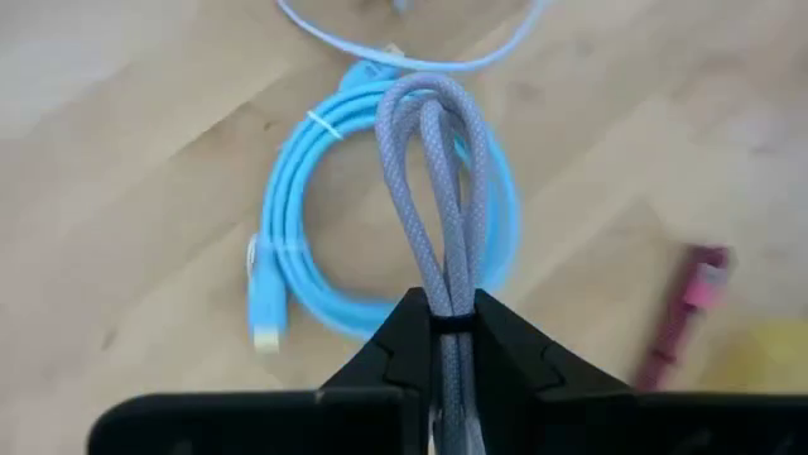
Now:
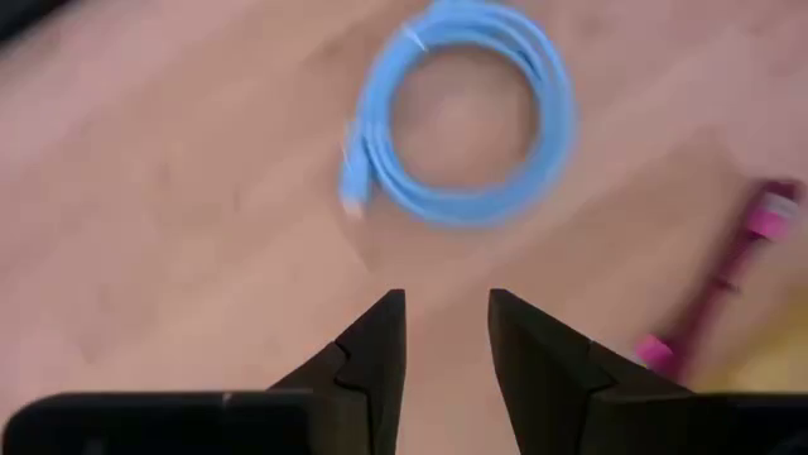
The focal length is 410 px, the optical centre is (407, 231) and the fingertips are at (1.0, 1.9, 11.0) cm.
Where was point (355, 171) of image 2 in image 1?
[267, 298]
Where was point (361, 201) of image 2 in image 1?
[278, 329]
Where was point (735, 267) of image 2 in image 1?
[673, 338]
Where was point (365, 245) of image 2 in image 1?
[286, 371]
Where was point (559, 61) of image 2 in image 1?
[495, 141]
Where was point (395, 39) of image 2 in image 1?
[302, 131]
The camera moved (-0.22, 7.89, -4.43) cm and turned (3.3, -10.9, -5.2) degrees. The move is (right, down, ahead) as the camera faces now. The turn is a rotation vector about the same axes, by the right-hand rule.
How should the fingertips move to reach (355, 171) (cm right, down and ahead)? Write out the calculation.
In image 1: (267, 298)
Lens distortion: small
Without the rotation = (267, 298) rotated by (-3.3, 10.9, 5.2) degrees = (342, 310)
Disparity in y = 310 - 171 = 139 px
Pixels from centre = 310 - 231 = 79 px
Depth = (focal length × move down - pixels from centre × move ahead) / disparity = (410 × 7.89 - 79 × (-4.43)) / 139 = (3234.9 - (-349.97)) / 139 = 3584.87 / 139 = 25.8 cm
Right of the camera = (x - centre x) × depth / focal length = (355 - 407) × 25.8 / 410 = -3.3 cm
Down from the camera = (y - centre y) × depth / focal length = (171 - 231) × 25.8 / 410 = -3.8 cm
From the fingertips = (right, down, depth) - fingertips = (-3.3, -3.8, 25.8) - (1.0, 1.9, 11.0) = (-4.3, -5.7, 14.8) cm
Between the fingers? no
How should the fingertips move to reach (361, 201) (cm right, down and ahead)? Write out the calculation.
In image 1: (278, 329)
Lens distortion: small
Without the rotation = (278, 329) rotated by (-3.3, 10.9, 5.2) degrees = (349, 341)
Disparity in y = 341 - 201 = 140 px
Pixels from centre = 341 - 231 = 110 px
Depth = (focal length × move down - pixels from centre × move ahead) / disparity = (410 × 7.89 - 110 × (-4.43)) / 140 = (3234.9 - (-487.3)) / 140 = 3722.2 / 140 = 26.6 cm
Right of the camera = (x - centre x) × depth / focal length = (361 - 407) × 26.6 / 410 = -3.0 cm
Down from the camera = (y - centre y) × depth / focal length = (201 - 231) × 26.6 / 410 = -1.9 cm
From the fingertips = (right, down, depth) - fingertips = (-3.0, -1.9, 26.6) - (1.0, 1.9, 11.0) = (-4.0, -3.8, 15.6) cm
Between the fingers? no
